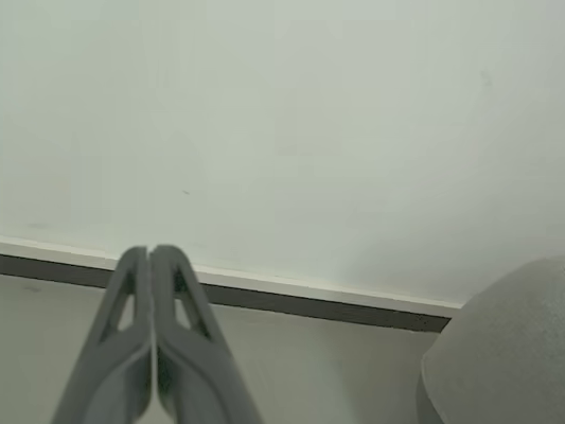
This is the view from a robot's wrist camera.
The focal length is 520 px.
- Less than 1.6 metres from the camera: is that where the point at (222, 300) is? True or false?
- True.
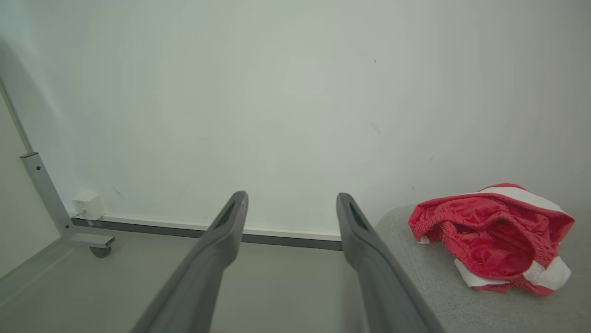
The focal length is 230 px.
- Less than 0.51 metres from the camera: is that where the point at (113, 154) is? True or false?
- False.
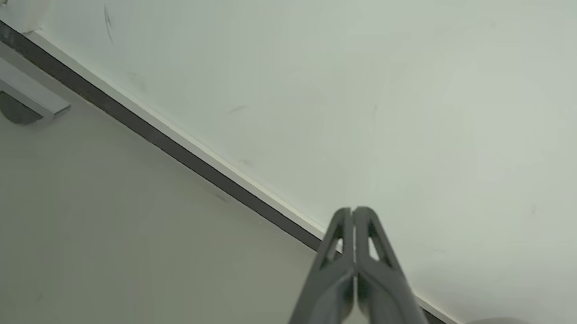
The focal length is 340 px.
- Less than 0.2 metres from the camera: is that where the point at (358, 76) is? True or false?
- False.
